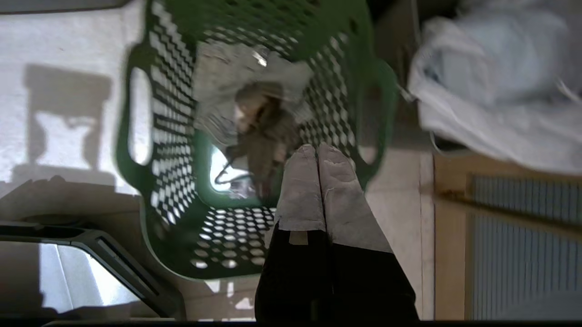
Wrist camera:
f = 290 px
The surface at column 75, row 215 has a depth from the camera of 0.545 metres.
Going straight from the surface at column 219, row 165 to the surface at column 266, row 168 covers 0.095 metres.
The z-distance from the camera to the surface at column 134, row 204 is 0.574 metres.
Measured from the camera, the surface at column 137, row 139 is 0.567 metres away.
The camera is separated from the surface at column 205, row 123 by 0.551 metres.
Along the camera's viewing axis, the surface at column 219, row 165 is 0.586 metres out.
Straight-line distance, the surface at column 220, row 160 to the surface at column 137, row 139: 0.163 metres.
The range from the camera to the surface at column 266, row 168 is 0.582 metres.
